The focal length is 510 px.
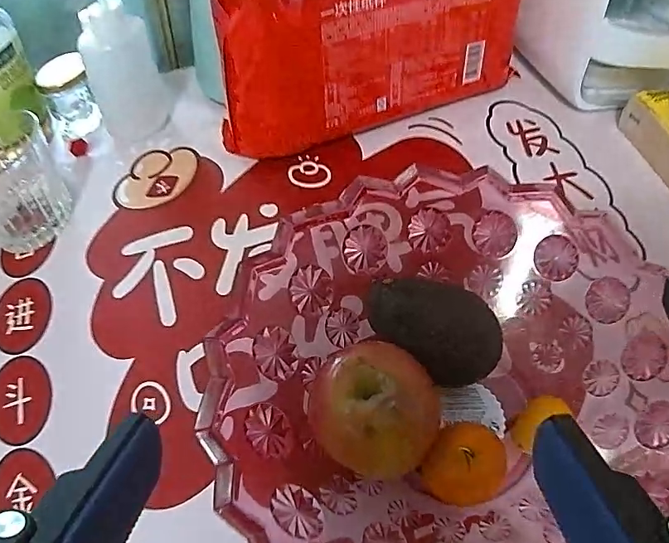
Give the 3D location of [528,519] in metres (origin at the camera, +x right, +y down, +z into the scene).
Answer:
(0.105, 0.134, 0.239)

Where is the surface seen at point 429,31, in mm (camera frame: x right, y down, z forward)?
(76, -192, 372)

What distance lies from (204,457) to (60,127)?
0.34 metres

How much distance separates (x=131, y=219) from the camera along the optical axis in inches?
14.71

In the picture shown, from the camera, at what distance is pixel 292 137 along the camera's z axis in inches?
15.23

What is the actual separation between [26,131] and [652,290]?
0.50 metres

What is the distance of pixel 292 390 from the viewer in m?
0.26

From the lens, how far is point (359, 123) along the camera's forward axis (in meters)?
0.41

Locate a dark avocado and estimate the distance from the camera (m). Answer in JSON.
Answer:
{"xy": [436, 331], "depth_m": 0.261}

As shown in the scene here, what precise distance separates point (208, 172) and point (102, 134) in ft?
0.42

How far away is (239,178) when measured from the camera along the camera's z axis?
15.62 inches

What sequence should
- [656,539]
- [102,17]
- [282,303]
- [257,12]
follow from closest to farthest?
1. [656,539]
2. [282,303]
3. [257,12]
4. [102,17]

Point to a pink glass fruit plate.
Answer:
(635, 385)

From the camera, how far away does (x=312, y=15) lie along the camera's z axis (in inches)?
12.40

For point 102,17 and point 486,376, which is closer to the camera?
point 486,376

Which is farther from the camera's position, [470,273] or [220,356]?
[470,273]

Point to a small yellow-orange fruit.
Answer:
[540, 414]

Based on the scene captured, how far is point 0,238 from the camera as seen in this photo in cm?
34.1

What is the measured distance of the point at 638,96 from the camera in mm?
406

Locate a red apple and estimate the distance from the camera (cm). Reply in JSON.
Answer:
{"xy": [374, 418], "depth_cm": 21.9}

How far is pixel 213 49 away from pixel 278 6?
100 millimetres
